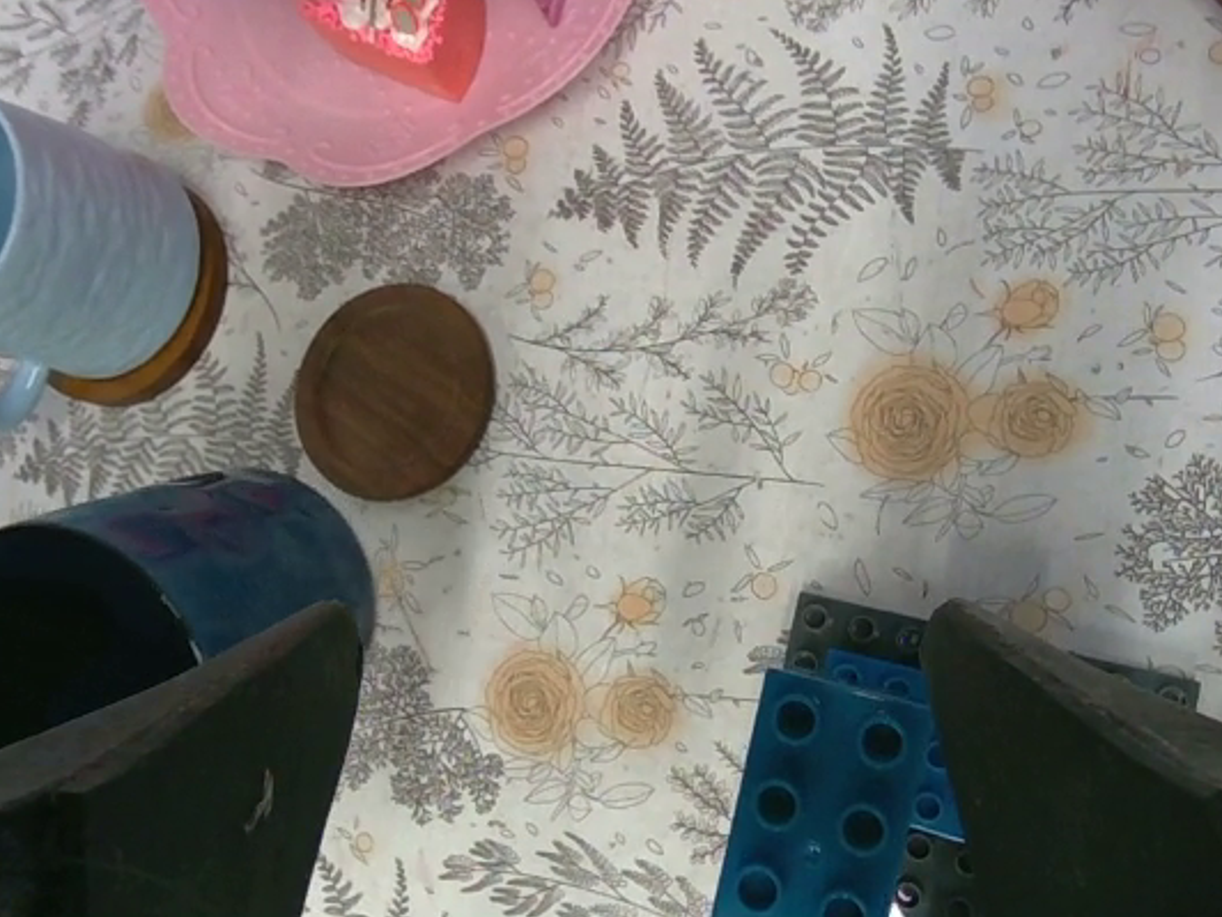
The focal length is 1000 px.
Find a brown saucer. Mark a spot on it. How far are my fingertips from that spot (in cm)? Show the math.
Where the fingertips would meet: at (640, 623), depth ≈ 14.9 cm
Brown saucer: at (396, 373), depth ≈ 40.4 cm
Forward = object depth - fingertip depth = 40.4 - 14.9 = 25.5 cm
Right of the fingertips ≈ -10.1 cm
Down from the fingertips ≈ -7.0 cm
Straight-line distance = √(forward² + right² + down²) = √(25.5² + (-10.1)² + (-7.0)²) = 28.3 cm
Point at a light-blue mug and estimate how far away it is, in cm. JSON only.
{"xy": [24, 230], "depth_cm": 35.4}
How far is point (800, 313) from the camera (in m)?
0.365
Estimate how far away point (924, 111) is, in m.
0.361
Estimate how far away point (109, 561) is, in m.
0.244
